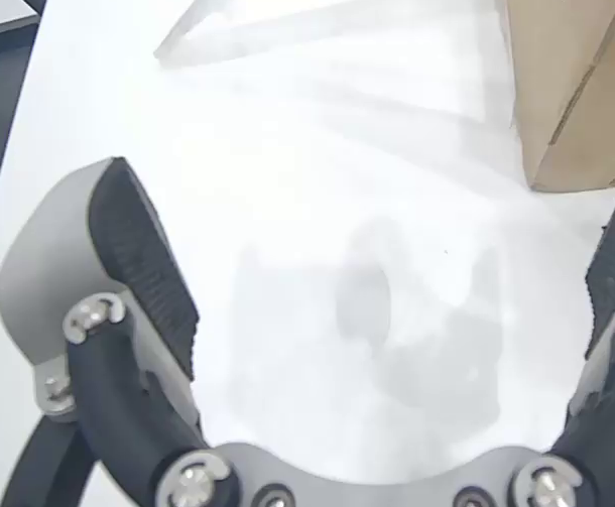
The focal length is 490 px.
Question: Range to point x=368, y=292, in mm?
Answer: 234 millimeters

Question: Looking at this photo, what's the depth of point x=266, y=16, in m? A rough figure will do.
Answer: 0.29 meters

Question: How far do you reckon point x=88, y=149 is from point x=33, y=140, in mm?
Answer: 40 millimeters

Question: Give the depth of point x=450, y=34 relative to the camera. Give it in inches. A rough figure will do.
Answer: 10 inches

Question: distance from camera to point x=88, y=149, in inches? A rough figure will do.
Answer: 11 inches

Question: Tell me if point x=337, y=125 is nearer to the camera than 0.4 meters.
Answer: yes

